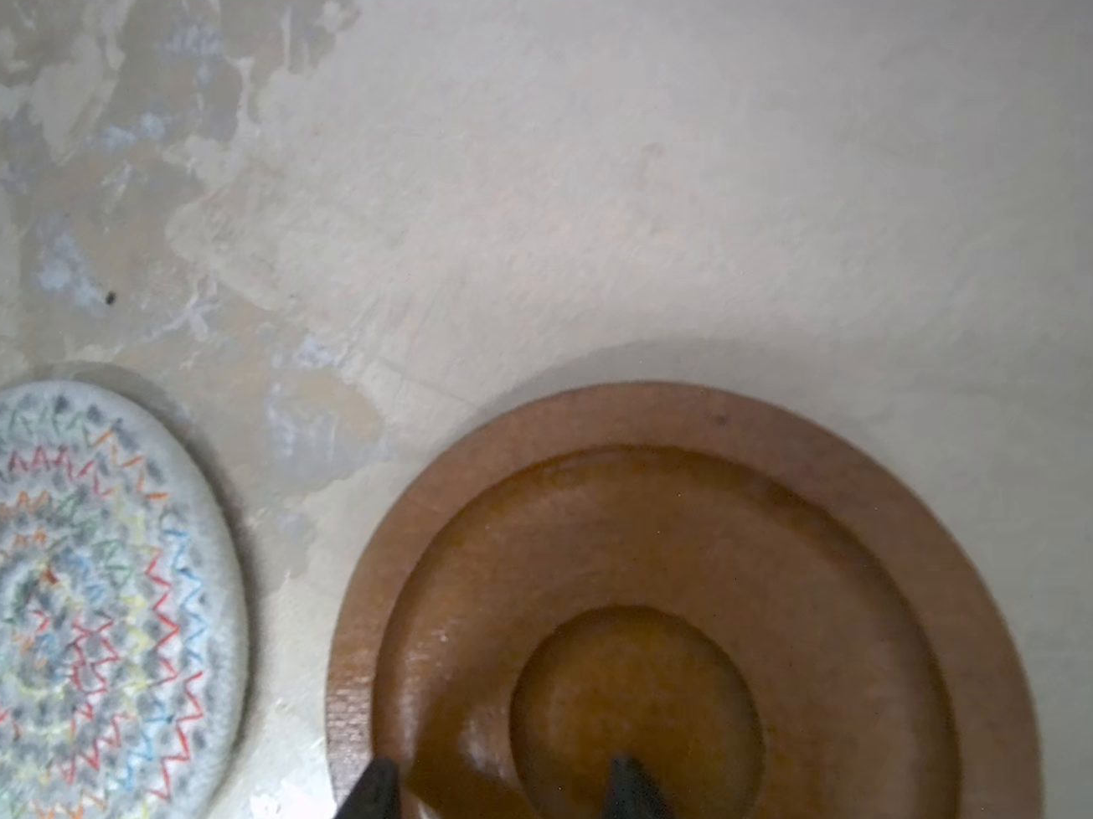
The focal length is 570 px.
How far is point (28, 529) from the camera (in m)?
0.129
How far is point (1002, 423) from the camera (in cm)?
8.9
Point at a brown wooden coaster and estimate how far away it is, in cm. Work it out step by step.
Position in the image: (654, 576)
Edge pixels: (328, 682), (1026, 686)
Apparent span = sqrt((1026 - 328)^2 + (686 - 682)^2) = 698 px
True span ≈ 11.1 cm
Distance from the camera = focal length * true span / apparent span = 570 * 11.1 / 698 = 9.1 cm
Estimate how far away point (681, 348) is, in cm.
10.1
